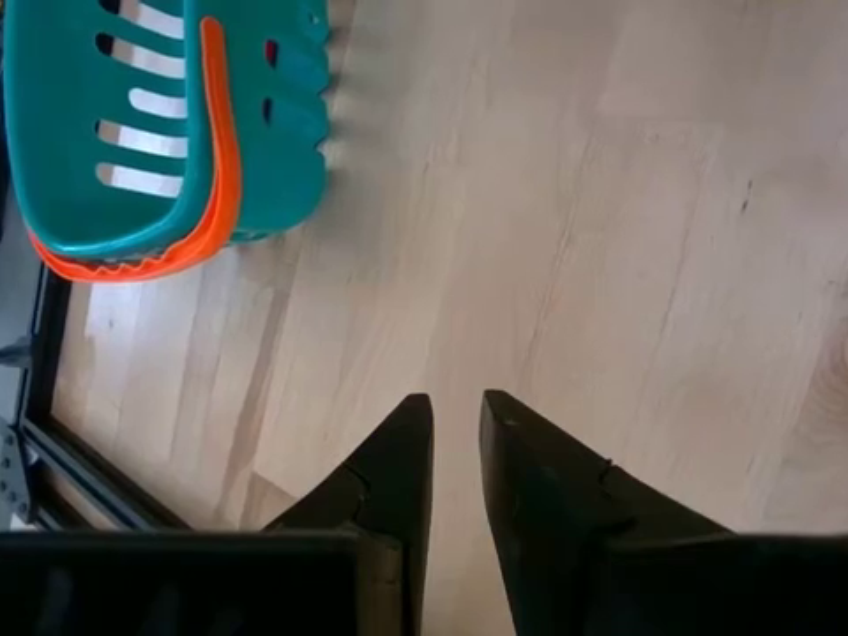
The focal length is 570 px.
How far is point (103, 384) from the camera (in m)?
0.430
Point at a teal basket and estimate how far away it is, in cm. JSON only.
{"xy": [96, 221], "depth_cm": 31.2}
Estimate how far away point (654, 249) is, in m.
0.213
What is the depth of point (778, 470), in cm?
19.0
